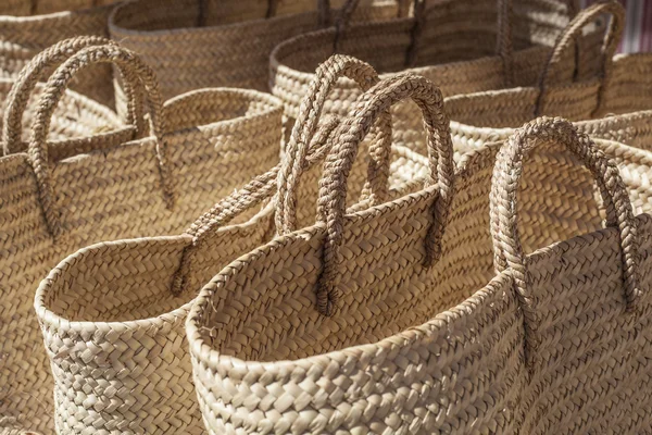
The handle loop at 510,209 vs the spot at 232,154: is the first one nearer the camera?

yep

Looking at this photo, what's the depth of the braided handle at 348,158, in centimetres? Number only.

100.5

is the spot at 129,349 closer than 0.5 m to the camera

nope

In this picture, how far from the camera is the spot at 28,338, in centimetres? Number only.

122.1

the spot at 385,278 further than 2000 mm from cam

nope

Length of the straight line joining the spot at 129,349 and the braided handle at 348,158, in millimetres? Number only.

223

